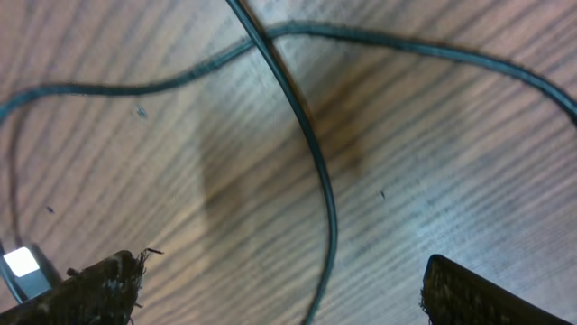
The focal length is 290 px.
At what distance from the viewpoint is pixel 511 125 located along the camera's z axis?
120 millimetres

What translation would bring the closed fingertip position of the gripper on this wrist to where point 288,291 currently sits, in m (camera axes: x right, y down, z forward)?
(0.001, 0.036, 0.065)

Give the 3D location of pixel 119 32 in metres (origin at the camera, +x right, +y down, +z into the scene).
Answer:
(-0.073, -0.056, 0.128)

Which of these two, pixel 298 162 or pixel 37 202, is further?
pixel 37 202

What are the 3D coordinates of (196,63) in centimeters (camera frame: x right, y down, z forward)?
(-3.9, -4.3, 12.8)

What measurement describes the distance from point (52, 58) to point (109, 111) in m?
0.034

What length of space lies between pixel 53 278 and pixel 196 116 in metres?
0.145

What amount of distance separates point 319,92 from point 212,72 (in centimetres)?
4.8

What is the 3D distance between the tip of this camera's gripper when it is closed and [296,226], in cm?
5.2

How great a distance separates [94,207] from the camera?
0.519 ft

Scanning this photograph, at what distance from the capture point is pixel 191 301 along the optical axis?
0.559 ft

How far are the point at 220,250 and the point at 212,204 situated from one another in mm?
27

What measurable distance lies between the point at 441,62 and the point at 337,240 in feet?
0.301

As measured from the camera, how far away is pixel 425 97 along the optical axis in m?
0.120

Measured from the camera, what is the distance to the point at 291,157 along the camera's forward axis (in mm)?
135

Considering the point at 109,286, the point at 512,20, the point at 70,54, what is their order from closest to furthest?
the point at 109,286
the point at 512,20
the point at 70,54

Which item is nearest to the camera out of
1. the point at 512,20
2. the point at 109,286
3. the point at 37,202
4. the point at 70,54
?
the point at 109,286

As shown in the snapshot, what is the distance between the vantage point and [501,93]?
116 millimetres

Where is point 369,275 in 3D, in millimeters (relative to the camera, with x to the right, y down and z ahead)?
(43, 59, 150)

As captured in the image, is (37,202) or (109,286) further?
(37,202)

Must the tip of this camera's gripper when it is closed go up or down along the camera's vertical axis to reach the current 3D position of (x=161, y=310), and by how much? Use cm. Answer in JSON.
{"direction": "down", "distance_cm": 5.5}

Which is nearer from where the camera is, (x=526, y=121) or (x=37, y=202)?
(x=526, y=121)

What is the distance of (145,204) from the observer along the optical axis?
0.503 feet

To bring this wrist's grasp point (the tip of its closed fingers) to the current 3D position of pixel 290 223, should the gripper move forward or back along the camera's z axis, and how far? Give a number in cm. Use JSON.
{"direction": "forward", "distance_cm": 5.1}

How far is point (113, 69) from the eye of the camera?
0.133m

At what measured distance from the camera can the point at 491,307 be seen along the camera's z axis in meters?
0.065

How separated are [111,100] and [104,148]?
0.025 meters
